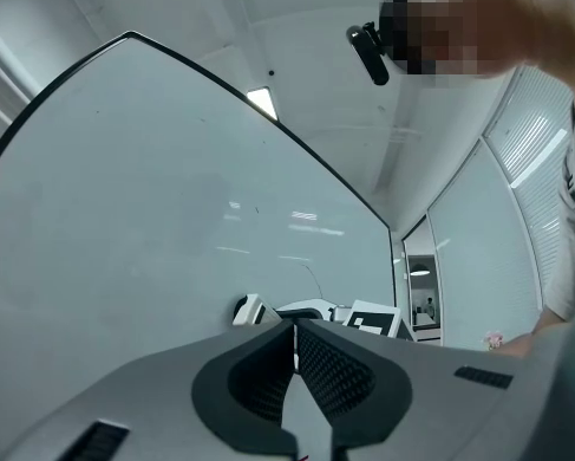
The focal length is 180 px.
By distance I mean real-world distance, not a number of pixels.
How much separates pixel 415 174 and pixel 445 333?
189.8 centimetres

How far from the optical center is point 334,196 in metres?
0.533

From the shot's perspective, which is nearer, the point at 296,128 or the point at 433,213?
the point at 433,213

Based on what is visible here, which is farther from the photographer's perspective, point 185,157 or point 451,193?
point 451,193

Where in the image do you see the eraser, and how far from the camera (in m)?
(247, 310), 0.224 m

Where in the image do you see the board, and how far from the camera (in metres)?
(129, 207), 0.181 metres

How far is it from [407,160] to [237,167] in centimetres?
270.4

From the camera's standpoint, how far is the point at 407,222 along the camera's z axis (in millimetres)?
2221

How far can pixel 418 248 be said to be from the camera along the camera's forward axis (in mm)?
2043

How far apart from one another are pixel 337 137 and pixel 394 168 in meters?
1.211

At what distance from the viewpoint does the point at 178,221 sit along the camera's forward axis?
0.223 m

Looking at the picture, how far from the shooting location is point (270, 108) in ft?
4.614

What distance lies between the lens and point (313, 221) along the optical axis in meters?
0.429

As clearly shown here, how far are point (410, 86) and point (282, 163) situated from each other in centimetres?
229.5

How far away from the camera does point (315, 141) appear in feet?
7.772

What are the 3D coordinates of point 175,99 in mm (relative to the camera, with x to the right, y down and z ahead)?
(-197, -229, 245)

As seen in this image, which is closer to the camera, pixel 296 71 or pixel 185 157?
pixel 185 157

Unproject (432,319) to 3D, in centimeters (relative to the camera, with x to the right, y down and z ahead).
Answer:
(189.7, 116.5, 177.1)

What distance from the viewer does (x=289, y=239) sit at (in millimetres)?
360
